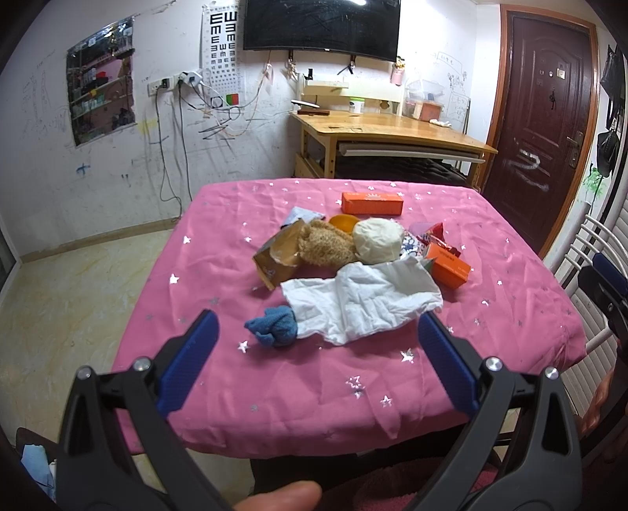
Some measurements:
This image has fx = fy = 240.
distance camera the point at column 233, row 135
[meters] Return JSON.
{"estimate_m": 1.324}
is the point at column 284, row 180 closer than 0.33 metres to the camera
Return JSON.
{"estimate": false}
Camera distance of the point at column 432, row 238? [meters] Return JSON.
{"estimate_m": 0.263}
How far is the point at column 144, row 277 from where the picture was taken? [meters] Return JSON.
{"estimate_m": 1.186}
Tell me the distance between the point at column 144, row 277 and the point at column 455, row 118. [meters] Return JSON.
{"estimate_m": 2.643}
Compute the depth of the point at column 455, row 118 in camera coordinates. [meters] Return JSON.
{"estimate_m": 1.634}
